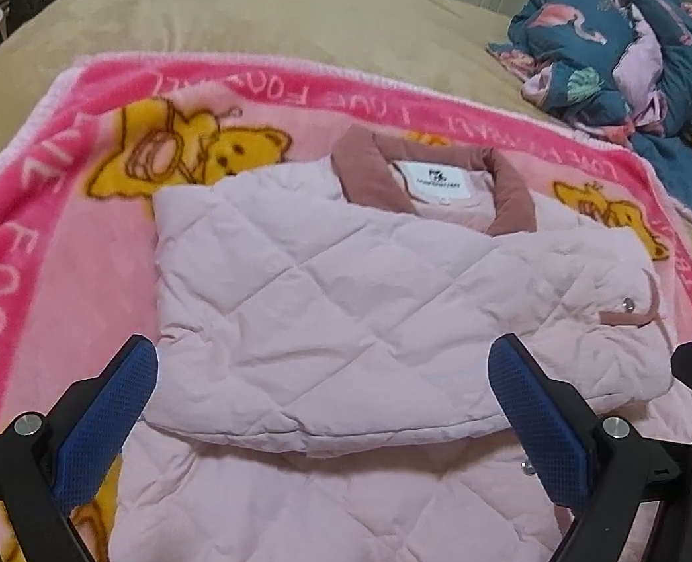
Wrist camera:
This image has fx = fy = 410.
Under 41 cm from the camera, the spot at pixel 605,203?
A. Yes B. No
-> B. No
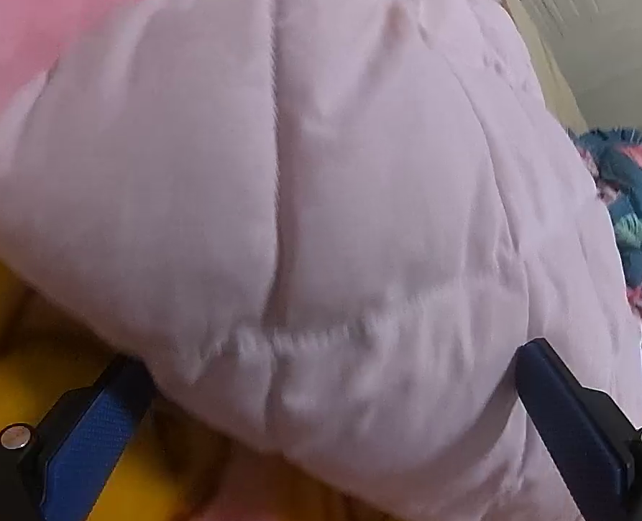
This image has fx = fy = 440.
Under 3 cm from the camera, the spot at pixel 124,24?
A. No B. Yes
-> A. No
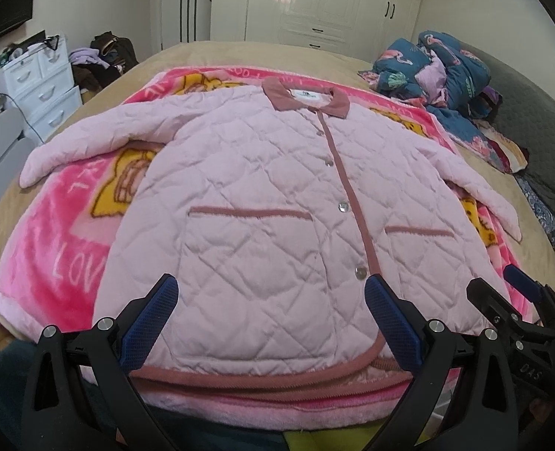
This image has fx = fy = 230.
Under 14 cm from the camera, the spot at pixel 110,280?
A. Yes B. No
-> B. No
